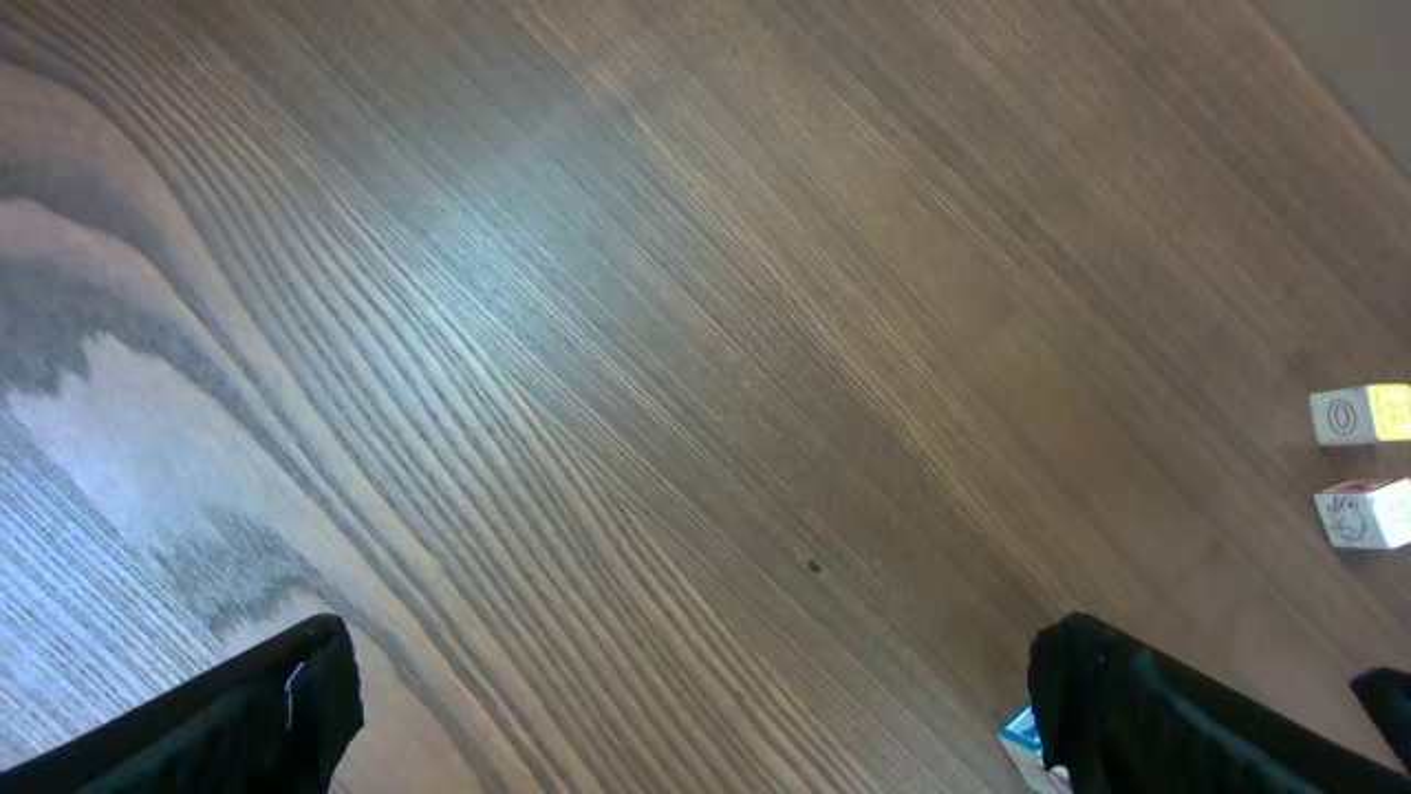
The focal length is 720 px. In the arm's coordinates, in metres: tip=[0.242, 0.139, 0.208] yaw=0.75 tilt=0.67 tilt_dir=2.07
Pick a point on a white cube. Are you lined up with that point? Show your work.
White cube: pixel (1363, 506)
Spot straight below the gripper: (602, 570)
Error right in the picture ≈ 0.389 m
Error up in the picture ≈ 0.034 m
Picture right, in the arm's axes = (cos(yaw), sin(yaw)) = (cos(0.75), sin(0.75)) = (0.732, 0.682)
Picture up, in the arm's axes = (-sin(yaw), cos(yaw)) = (-0.682, 0.732)
Move = error right * picture right + error up * picture up = 0.389 * (0.732, 0.682) + 0.034 * (-0.682, 0.732) = (0.262, 0.290) m
Target = tip + move = (0.242, 0.139) + (0.262, 0.290) = (0.504, 0.429) m
Distance to move = sqrt(0.262^2 + 0.290^2) = 0.391 m
Lined up (within 0.02 m)? 0.391 >= 0.02, so no
